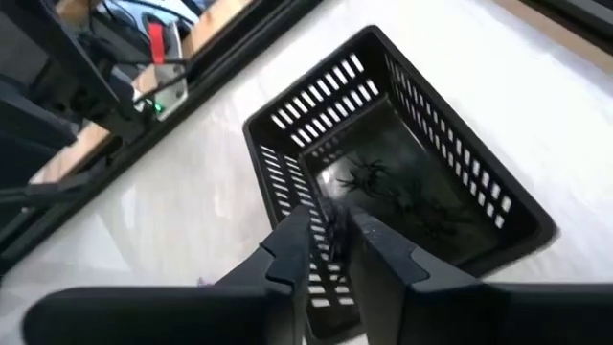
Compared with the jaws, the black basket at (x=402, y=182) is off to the right.
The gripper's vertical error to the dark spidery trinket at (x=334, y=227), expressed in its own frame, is 2.2 inches down.
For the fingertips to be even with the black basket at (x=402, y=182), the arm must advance 3.6 inches.
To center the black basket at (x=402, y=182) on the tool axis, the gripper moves 2.0 inches right and 0.8 inches down.
